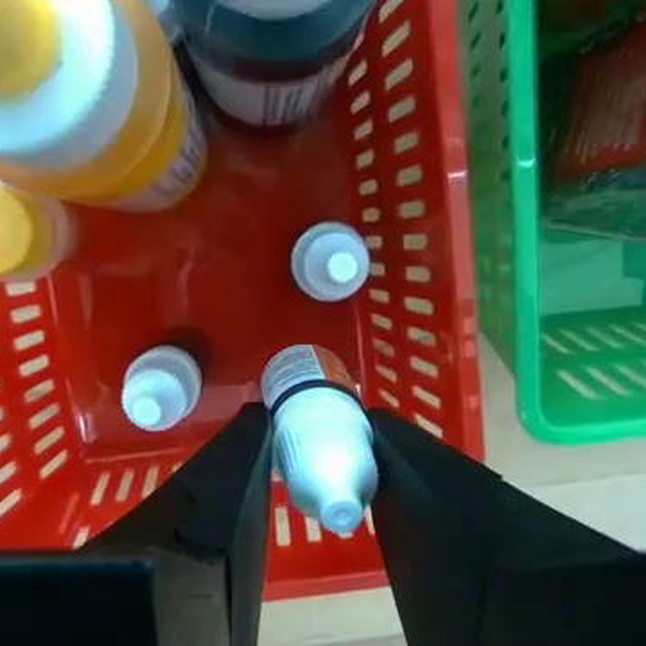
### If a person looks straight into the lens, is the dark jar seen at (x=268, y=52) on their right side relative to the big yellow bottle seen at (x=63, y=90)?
no

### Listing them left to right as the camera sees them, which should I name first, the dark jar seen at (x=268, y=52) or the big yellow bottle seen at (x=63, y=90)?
the big yellow bottle

